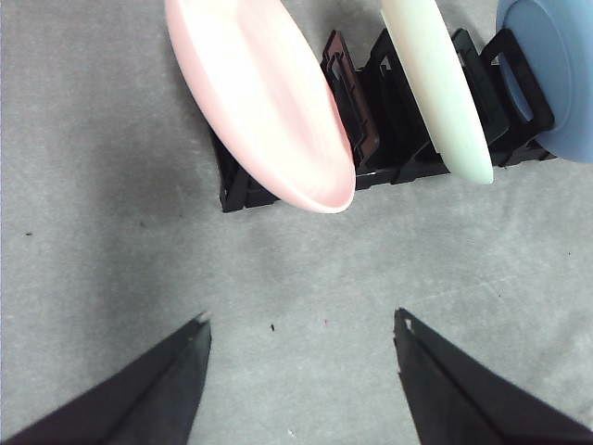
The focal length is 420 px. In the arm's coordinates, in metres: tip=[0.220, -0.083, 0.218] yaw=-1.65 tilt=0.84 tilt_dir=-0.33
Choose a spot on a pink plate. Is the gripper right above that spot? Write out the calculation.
Pink plate: pixel (247, 62)
Going straight down, the gripper lands at: (230, 384)
Error right in the image ≈ -0.014 m (as if seen from straight overhead; perspective puts the point's pixel right of the landing spot)
Error up in the image ≈ 0.187 m
Image right, in the arm's axes = (cos(yaw), sin(yaw)) = (cos(-1.65), sin(-1.65)) = (-0.079, -0.997)
Image up, in the arm's axes = (-sin(yaw), cos(yaw)) = (0.997, -0.079)
Move = error right × image right + error up × image up = -0.014 × (-0.079, -0.997) + 0.187 × (0.997, -0.079) = (0.188, -0.001) m
Goal = tip + move = (0.220, -0.083) + (0.188, -0.001) = (0.408, -0.084) m
Distance to move = √(0.188² + (-0.001)²) = 0.188 m
Lined up (within 0.02 m)? 0.188 ≥ 0.02, so no
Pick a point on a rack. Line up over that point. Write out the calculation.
Rack: pixel (394, 152)
Going straight down, the gripper lands at: (230, 384)
Error right in the image ≈ 0.125 m
Error up in the image ≈ 0.189 m
Image right, in the arm's axes = (cos(yaw), sin(yaw)) = (cos(-1.65), sin(-1.65)) = (-0.079, -0.997)
Image up, in the arm's axes = (-sin(yaw), cos(yaw)) = (0.997, -0.079)
Move = error right × image right + error up × image up = 0.125 × (-0.079, -0.997) + 0.189 × (0.997, -0.079) = (0.179, -0.140) m
Goal = tip + move = (0.220, -0.083) + (0.179, -0.140) = (0.399, -0.223) m
Distance to move = √(0.179² + (-0.140)²) = 0.227 m
Lined up to begin with (within 0.02 m)? 0.227 ≥ 0.02, so no
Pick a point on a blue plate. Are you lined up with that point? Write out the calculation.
Blue plate: pixel (552, 30)
Going straight down, the gripper lands at: (230, 384)
Error right in the image ≈ 0.220 m
Error up in the image ≈ 0.255 m
Image right, in the arm's axes = (cos(yaw), sin(yaw)) = (cos(-1.65), sin(-1.65)) = (-0.079, -0.997)
Image up, in the arm's axes = (-sin(yaw), cos(yaw)) = (0.997, -0.079)
Move = error right × image right + error up × image up = 0.220 × (-0.079, -0.997) + 0.255 × (0.997, -0.079) = (0.237, -0.239) m
Goal = tip + move = (0.220, -0.083) + (0.237, -0.239) = (0.457, -0.322) m
Distance to move = √(0.237² + (-0.239)²) = 0.337 m
Lined up (within 0.02 m)? 0.337 ≥ 0.02, so no
